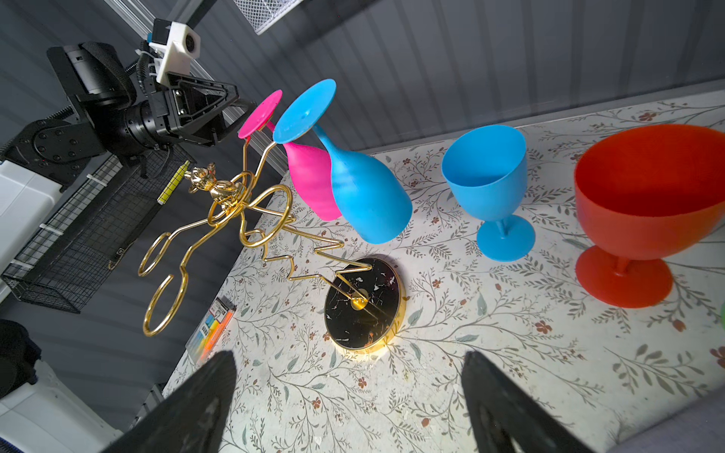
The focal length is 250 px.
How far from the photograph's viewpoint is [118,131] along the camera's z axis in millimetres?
331

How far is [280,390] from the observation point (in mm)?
459

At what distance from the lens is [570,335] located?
28.4cm

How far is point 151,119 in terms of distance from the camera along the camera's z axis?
1.053ft

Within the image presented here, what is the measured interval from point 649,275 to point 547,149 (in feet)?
0.707

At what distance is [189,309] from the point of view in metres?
0.757

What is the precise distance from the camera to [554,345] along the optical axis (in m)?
0.287

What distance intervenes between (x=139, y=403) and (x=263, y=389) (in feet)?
1.504

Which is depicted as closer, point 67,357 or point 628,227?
point 628,227

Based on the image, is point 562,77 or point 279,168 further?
point 279,168

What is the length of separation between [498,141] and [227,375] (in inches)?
12.84

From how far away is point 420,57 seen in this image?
478mm

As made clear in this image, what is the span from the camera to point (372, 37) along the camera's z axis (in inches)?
18.99

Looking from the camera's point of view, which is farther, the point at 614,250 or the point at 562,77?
the point at 562,77

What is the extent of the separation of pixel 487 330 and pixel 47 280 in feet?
2.666

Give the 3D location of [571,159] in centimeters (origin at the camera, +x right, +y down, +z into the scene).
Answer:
(33.8, -8.8, 38.4)

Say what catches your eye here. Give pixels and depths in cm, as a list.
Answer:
- rack (363,302): 43.6 cm

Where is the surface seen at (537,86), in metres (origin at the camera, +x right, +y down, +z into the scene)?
(0.330, -0.219, 0.442)
